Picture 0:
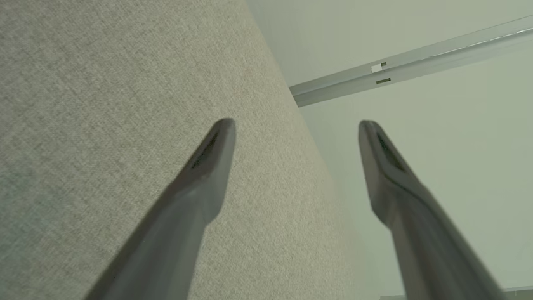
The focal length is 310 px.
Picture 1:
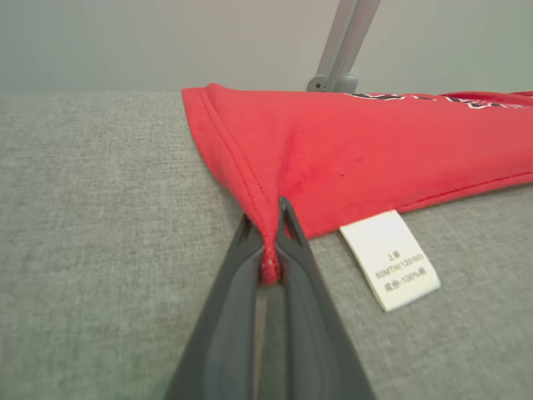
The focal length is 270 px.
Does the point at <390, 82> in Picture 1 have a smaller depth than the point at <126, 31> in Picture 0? no
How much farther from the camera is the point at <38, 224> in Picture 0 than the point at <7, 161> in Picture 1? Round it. 3 cm
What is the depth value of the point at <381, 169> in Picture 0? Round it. 9 cm
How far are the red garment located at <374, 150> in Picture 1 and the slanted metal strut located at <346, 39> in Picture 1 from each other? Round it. 41 cm
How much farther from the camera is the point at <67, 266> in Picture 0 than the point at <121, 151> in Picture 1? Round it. 3 cm
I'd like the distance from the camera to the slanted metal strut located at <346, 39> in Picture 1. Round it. 45 cm
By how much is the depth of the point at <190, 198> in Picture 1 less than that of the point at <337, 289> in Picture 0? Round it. 36 cm
